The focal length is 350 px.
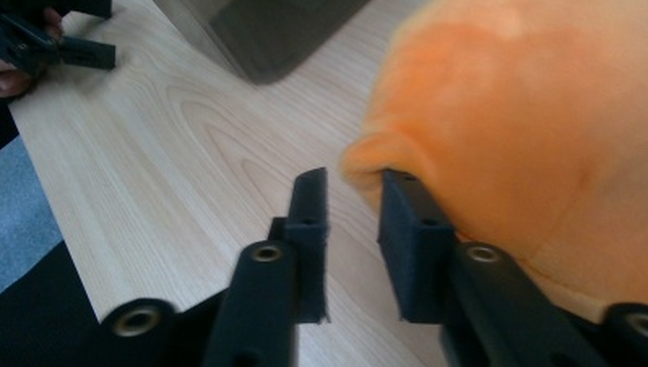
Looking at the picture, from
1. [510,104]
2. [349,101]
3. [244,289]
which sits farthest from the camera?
[349,101]

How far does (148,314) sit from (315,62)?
220 millimetres

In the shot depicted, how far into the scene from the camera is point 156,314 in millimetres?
61

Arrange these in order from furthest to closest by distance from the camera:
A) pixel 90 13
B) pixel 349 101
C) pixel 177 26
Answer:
1. pixel 90 13
2. pixel 177 26
3. pixel 349 101

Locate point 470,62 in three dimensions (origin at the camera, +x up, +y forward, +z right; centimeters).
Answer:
(6.0, 17.5, 7.2)

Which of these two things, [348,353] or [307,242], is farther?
[348,353]

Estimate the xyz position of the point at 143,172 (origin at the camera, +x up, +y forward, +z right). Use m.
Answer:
(0.008, 0.248, -0.128)

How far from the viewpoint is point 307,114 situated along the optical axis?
23.0 centimetres

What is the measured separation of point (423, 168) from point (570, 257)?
0.068 meters

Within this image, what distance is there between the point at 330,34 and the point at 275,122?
0.269 ft

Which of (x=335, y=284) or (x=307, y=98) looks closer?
(x=335, y=284)

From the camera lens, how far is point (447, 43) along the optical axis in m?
0.181

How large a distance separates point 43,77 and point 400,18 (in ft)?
1.182

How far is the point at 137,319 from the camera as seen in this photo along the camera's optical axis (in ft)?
0.201

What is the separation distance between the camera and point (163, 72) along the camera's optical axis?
29.8 centimetres

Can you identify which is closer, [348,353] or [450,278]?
[450,278]

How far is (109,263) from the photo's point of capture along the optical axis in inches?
8.61

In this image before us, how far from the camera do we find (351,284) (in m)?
0.171

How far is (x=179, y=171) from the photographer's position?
0.239 m

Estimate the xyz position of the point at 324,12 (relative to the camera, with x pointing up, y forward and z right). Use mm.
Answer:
(132, 272, 0)

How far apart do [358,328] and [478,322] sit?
0.359ft

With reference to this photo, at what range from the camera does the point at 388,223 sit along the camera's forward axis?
0.105 meters

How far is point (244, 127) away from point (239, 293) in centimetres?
19.1
